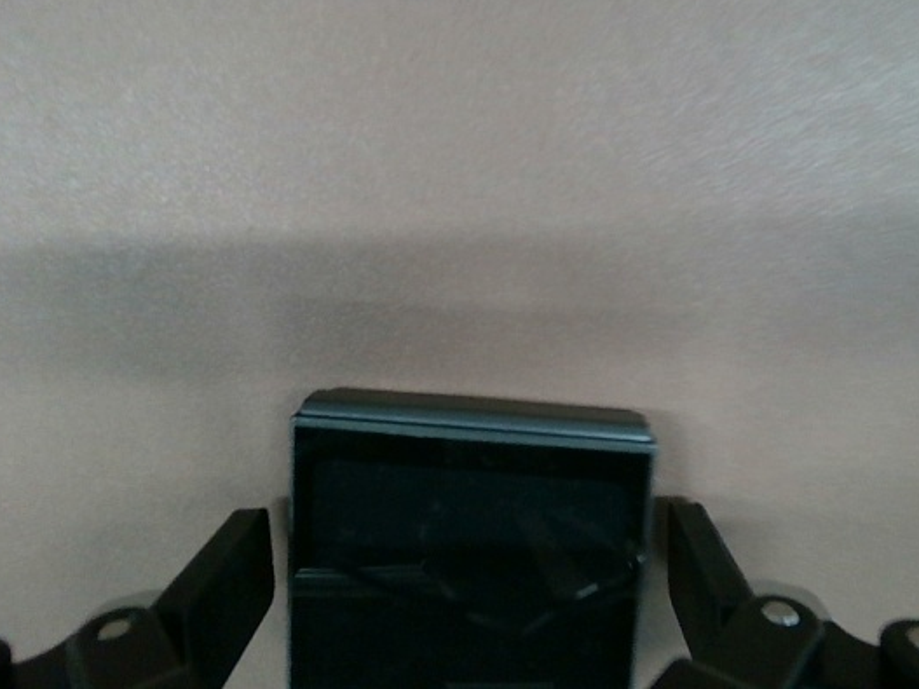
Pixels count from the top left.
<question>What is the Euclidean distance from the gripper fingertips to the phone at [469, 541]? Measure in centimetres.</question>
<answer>Estimated at 3.2cm.</answer>
